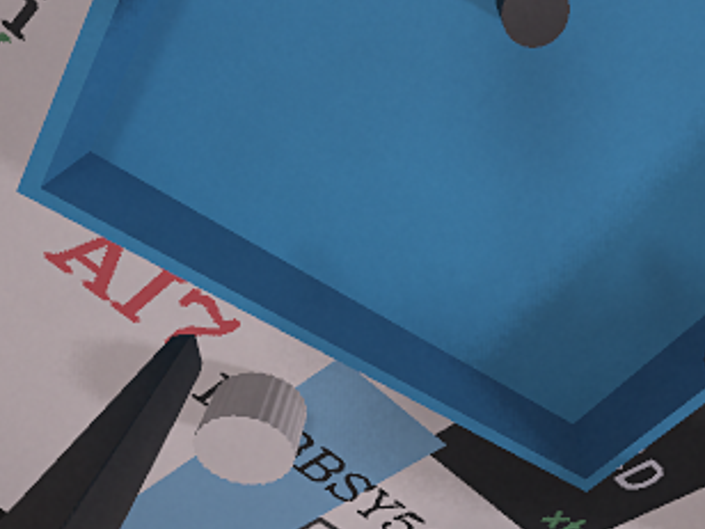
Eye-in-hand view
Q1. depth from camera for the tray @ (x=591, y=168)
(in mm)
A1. About 181 millimeters.

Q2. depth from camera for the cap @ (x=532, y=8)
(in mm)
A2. About 137 millimeters.

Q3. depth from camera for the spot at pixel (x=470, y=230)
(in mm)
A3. About 199 millimeters.

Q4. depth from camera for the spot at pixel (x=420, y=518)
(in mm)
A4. About 293 millimeters.

